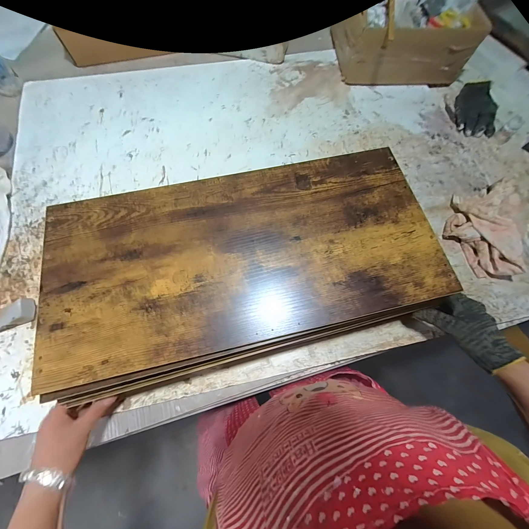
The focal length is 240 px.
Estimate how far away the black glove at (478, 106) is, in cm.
65.0
